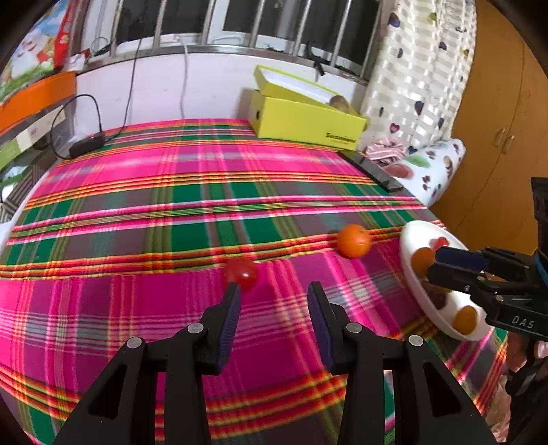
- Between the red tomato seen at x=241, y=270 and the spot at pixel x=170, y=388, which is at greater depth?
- the red tomato seen at x=241, y=270
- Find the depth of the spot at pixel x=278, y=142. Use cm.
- about 43 cm
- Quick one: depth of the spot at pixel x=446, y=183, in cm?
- about 57 cm
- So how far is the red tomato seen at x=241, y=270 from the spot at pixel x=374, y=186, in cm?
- about 32 cm
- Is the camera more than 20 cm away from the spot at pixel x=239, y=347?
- no
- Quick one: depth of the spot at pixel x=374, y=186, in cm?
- about 36 cm
